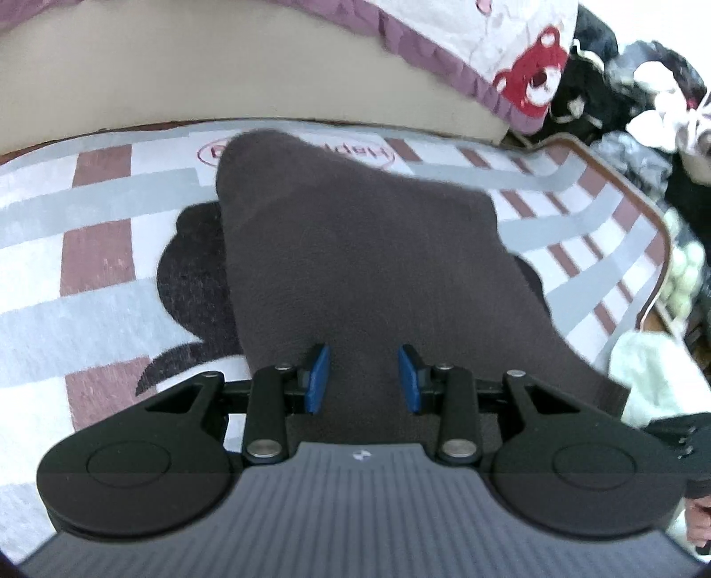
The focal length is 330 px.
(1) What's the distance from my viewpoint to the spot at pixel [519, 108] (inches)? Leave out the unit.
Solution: 23.7
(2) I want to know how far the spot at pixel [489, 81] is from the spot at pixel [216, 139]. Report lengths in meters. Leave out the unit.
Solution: 0.490
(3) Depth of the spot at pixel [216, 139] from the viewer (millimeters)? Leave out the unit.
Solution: 348
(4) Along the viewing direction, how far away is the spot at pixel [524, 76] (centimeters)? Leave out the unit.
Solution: 54.4
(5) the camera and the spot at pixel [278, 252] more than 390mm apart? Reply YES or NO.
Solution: NO
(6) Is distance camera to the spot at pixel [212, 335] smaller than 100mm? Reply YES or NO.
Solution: NO
